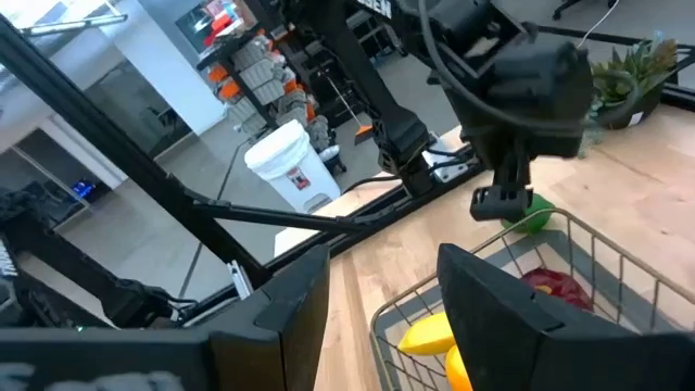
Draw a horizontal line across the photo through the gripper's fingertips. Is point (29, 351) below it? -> yes
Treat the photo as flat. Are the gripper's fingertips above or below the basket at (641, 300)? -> above
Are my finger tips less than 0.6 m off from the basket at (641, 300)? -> yes
